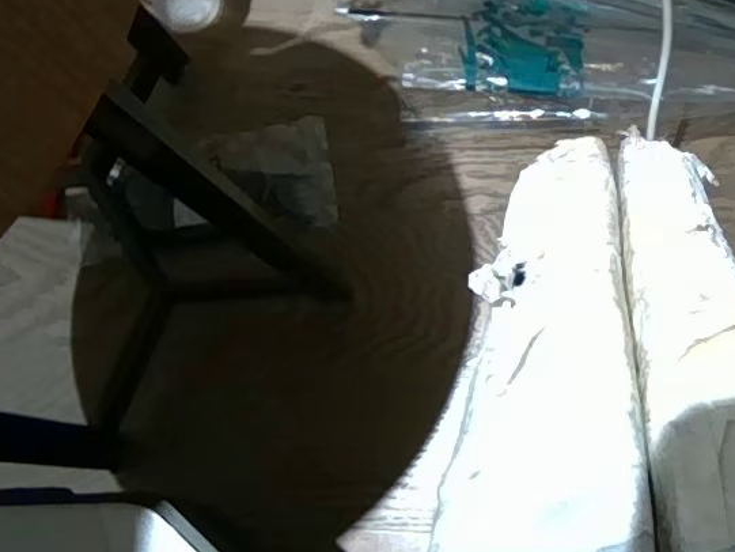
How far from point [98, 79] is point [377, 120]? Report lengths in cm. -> 45.9
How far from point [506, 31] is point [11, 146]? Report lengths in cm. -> 45.6
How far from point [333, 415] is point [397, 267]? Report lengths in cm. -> 13.2
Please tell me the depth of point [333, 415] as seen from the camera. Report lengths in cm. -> 75.5
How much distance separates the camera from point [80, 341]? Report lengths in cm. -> 81.1
